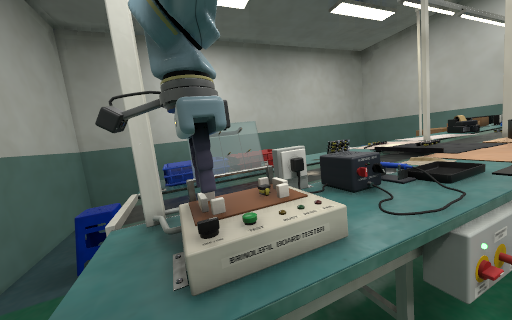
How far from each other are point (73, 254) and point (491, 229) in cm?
283.8

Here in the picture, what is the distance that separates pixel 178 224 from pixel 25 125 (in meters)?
2.697

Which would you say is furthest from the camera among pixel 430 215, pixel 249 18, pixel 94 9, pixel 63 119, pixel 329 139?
pixel 329 139

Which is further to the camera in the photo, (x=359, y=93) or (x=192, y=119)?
(x=359, y=93)

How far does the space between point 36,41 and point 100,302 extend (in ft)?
12.119

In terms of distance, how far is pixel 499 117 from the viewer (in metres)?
2.287

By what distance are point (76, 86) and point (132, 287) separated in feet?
13.095

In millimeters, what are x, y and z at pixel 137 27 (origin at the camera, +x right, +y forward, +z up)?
(-1828, 3120, 2044)

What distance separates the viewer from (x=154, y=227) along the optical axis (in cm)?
46.6

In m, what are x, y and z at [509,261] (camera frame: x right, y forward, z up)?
(0.474, 0.378, -0.190)

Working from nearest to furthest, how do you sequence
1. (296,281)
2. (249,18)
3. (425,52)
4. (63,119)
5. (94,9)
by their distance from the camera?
(296,281) < (425,52) < (94,9) < (63,119) < (249,18)

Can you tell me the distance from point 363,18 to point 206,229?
470.6 centimetres

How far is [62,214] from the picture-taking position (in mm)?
2410

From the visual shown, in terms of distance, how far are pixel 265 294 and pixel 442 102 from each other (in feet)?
17.060

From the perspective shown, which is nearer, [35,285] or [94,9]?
[35,285]

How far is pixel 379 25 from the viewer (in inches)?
155.77

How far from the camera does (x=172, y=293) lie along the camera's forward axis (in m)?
0.250

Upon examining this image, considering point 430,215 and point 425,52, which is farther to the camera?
point 425,52

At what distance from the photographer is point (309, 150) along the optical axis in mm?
4785

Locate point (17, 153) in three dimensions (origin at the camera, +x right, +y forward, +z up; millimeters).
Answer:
(-2204, 1868, 60)

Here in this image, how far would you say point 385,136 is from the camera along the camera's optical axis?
16.238 ft

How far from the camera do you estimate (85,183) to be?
123.90 inches

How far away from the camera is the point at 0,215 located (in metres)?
1.587
